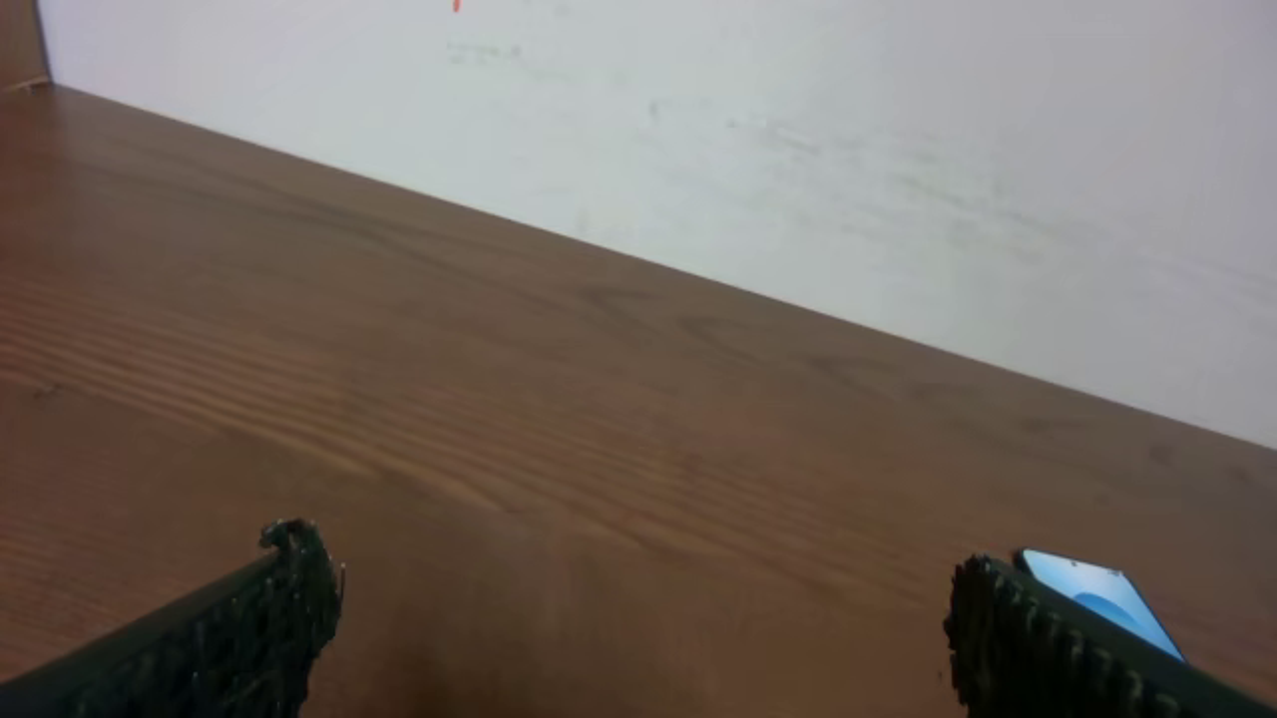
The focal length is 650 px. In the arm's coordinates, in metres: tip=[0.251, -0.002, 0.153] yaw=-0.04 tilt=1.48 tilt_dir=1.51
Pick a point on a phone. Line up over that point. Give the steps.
Phone: pixel (1092, 585)
Where the gripper would land: below the image
Gap right in the image: about 0.321 m
Gap up in the image: about 0.194 m
Image right, in the arm's axes = (cos(yaw), sin(yaw)) = (cos(-0.04), sin(-0.04)) = (0.999, -0.040)
Image up, in the arm's axes = (-sin(yaw), cos(yaw)) = (0.040, 0.999)
Move = gap right * image right + gap up * image up = 0.321 * (0.999, -0.040) + 0.194 * (0.040, 0.999) = (0.328, 0.181) m
Target = tip + move = (0.251, -0.002) + (0.328, 0.181) = (0.579, 0.179) m
Length of the move = sqrt(0.328^2 + 0.181^2) = 0.375 m
Lined up to begin with (within 0.02 m)? 0.375 >= 0.02, so no
